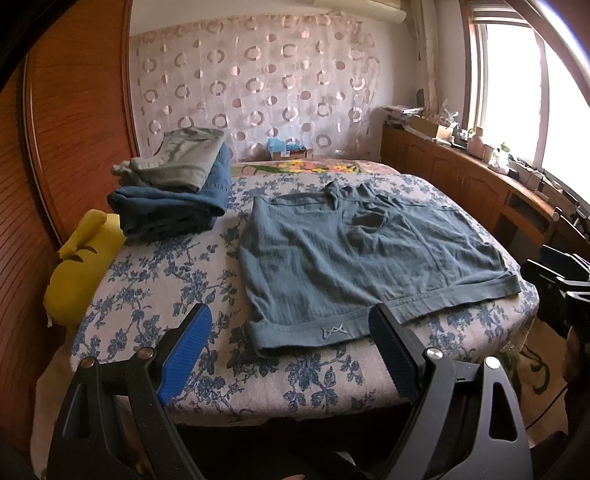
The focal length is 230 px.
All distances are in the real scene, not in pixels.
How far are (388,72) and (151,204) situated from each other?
236.5 centimetres

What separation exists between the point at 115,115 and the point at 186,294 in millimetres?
1061

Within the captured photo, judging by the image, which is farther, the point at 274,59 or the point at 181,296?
the point at 274,59

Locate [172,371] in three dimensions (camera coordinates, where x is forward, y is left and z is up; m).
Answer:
(0.065, 0.041, -0.043)

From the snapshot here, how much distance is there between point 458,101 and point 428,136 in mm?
526

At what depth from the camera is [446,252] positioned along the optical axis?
0.269m

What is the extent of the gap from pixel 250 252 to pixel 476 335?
0.283 meters

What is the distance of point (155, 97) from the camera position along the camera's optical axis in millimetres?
1403

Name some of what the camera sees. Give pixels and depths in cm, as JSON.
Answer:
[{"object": "pants", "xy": [354, 259], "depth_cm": 26.9}, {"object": "bed", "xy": [332, 391], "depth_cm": 15.0}]

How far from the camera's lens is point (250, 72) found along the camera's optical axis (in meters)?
1.466

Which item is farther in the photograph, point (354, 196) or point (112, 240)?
point (112, 240)

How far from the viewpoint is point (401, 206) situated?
380mm

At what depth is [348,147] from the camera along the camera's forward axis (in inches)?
77.51

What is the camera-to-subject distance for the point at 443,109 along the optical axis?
1.381 meters

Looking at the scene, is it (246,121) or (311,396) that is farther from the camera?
(246,121)

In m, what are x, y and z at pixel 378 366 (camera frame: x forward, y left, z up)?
(0.166, -0.076, -0.099)

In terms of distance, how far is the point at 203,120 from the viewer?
5.396 ft

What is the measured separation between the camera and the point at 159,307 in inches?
8.37
